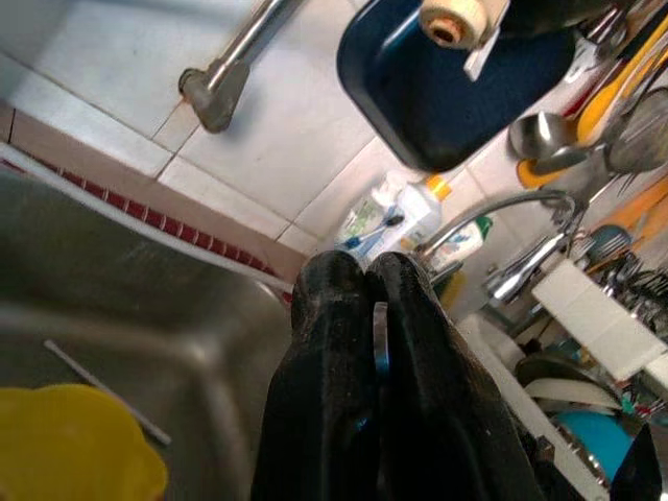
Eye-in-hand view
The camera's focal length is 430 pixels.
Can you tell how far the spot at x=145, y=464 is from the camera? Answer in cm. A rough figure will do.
33cm
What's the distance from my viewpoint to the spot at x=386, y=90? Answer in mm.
464mm
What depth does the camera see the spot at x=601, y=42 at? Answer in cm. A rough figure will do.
55cm
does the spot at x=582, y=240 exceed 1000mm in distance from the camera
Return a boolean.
false
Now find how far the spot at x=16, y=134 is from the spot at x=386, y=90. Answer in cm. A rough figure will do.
35cm
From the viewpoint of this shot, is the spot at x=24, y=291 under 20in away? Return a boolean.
true
